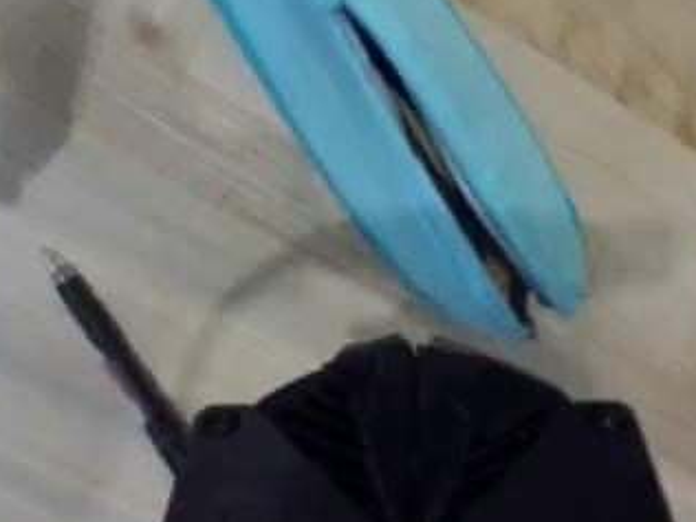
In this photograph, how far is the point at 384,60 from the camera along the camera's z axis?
282 mm

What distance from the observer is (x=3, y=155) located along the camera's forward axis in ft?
1.214

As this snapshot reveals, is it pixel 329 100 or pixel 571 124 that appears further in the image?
pixel 571 124

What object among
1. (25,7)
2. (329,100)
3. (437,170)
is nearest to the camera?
(437,170)

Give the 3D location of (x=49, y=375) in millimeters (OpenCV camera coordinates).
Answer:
(-135, 52, 375)

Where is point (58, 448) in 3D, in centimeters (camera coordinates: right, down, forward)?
(-13.2, 8.6, 37.7)

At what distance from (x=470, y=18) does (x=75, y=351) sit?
23.5 cm

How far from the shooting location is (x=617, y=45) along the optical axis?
373mm

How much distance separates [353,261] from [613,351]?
0.434 feet

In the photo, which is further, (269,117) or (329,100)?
(269,117)

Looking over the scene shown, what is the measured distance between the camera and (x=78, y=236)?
37.2 centimetres

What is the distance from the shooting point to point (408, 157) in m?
0.292

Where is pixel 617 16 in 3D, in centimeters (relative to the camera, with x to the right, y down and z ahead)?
(12.6, -11.4, 37.2)

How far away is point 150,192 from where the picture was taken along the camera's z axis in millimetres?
372

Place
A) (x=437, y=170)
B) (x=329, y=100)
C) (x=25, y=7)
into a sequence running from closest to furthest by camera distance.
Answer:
(x=437, y=170) → (x=329, y=100) → (x=25, y=7)

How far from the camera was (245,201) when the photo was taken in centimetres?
37.3

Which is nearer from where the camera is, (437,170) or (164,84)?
(437,170)

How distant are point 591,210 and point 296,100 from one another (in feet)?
0.485

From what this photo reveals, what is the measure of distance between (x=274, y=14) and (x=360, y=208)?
0.083 meters

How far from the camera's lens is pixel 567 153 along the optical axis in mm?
374

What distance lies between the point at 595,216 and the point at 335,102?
0.462 feet

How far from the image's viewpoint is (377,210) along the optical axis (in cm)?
32.6
